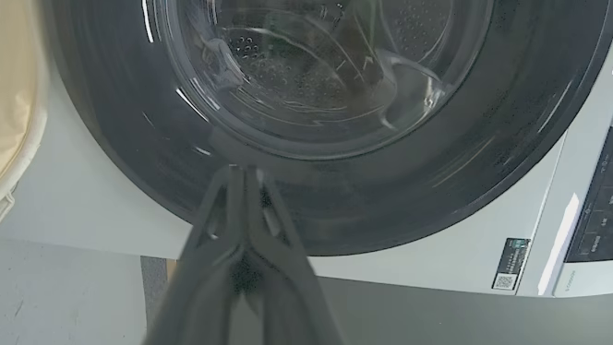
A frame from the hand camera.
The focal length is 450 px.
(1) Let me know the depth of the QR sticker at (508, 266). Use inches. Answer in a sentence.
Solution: It's roughly 20.7 inches from the lens.
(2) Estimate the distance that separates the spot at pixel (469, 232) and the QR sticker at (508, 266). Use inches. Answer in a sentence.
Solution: My estimate is 2.5 inches.
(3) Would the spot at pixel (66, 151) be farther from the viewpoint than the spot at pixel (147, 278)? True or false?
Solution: false
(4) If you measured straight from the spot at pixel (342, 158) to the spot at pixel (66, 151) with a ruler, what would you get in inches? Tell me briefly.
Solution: roughly 12.4 inches
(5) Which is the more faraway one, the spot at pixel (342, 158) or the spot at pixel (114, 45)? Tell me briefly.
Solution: the spot at pixel (342, 158)
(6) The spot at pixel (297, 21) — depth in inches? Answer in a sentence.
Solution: That's 18.6 inches.
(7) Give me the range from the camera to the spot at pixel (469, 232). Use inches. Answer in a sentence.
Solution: The spot at pixel (469, 232) sits about 20.1 inches away.
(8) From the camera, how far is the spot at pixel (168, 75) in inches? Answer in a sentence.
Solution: The spot at pixel (168, 75) sits about 17.8 inches away.
